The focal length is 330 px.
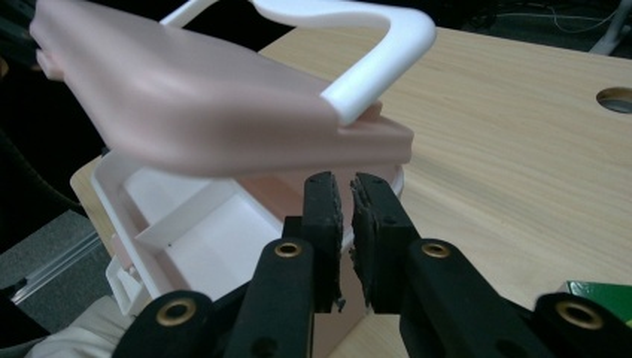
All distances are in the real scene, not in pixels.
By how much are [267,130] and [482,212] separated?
0.263 m

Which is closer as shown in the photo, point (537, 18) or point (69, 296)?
point (69, 296)

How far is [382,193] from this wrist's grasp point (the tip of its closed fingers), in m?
0.021

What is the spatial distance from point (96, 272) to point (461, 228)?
127.5 centimetres

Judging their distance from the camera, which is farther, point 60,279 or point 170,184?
point 60,279

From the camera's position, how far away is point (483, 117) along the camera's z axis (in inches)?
15.41

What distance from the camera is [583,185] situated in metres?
0.304

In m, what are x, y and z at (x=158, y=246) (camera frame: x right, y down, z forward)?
(-0.109, 0.047, 0.224)

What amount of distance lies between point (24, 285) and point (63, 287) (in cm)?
17.3

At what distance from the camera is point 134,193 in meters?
0.274

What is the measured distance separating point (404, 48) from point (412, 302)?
133 millimetres

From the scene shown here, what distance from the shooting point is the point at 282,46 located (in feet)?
2.063

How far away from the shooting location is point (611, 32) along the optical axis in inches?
51.40

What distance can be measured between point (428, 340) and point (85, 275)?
140.6cm

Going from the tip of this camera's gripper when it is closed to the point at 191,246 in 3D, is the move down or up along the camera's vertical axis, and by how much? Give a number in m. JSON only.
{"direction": "down", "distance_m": 0.041}

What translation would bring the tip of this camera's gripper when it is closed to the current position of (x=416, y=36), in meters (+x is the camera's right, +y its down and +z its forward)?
(0.043, -0.080, 0.053)

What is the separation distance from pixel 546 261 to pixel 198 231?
0.279 metres

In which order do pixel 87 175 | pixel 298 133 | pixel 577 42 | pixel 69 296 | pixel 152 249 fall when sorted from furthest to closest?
pixel 577 42 → pixel 69 296 → pixel 87 175 → pixel 152 249 → pixel 298 133

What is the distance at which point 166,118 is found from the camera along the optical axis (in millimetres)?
106

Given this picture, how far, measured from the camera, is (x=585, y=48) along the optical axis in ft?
4.503

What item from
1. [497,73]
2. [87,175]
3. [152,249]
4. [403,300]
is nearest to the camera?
[403,300]

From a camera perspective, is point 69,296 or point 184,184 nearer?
point 184,184

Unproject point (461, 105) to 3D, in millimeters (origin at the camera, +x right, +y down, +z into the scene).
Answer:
(187, -94, 414)

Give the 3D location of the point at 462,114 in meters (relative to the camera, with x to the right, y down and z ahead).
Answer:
(0.184, -0.081, 0.403)

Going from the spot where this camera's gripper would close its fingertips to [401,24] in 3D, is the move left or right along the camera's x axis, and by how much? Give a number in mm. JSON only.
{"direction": "right", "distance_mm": 37}

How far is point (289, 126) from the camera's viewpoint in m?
0.124

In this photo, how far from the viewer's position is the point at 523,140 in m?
0.354
